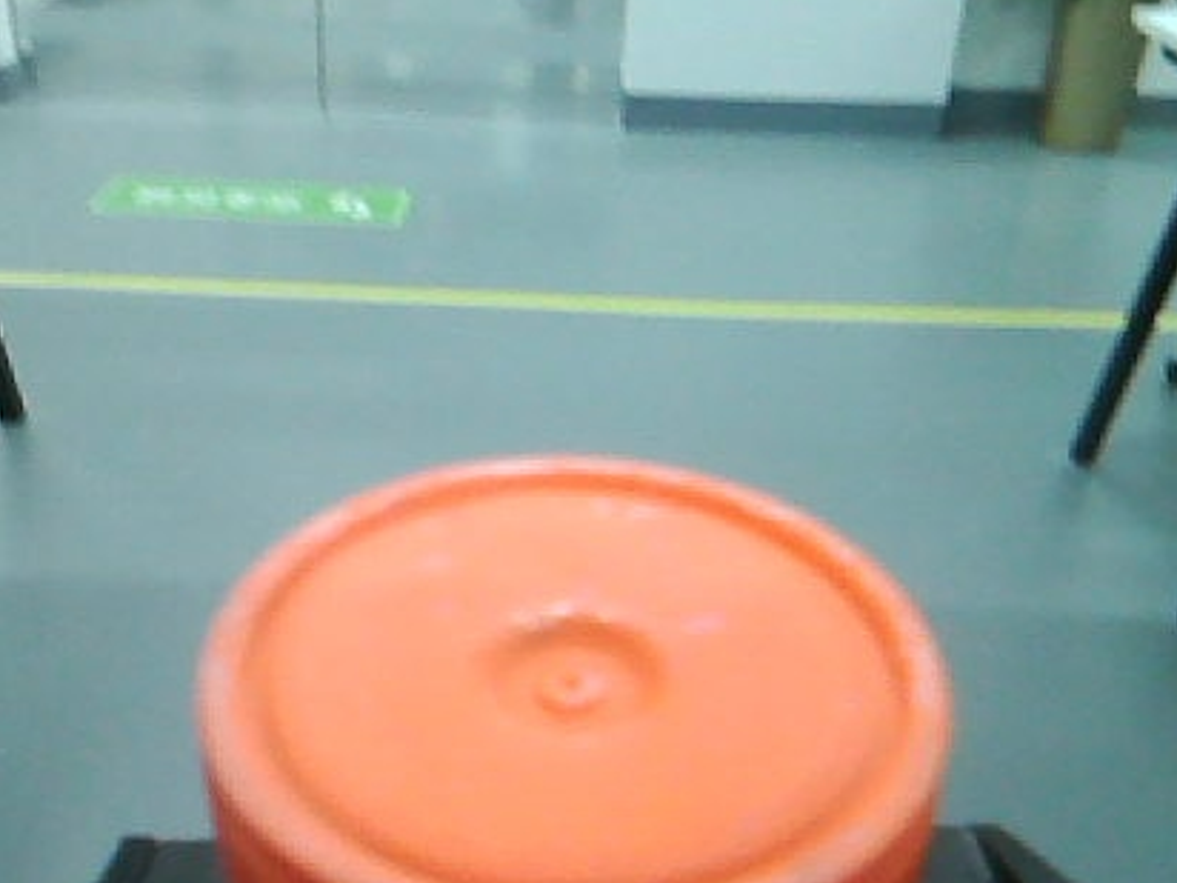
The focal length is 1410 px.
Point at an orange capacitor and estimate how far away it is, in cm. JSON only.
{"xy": [578, 738], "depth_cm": 8.0}
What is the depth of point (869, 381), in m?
2.784
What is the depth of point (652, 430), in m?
2.564
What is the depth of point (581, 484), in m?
0.098
